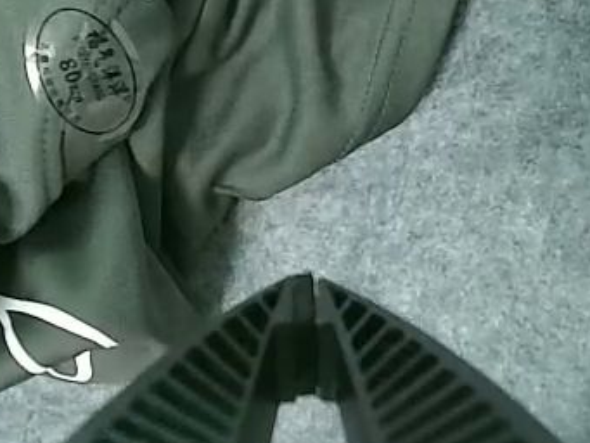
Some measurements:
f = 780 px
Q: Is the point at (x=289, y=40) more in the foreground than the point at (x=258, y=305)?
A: no
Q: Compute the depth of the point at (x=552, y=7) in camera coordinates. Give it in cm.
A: 21.7
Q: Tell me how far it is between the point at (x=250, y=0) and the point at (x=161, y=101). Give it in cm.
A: 3.9
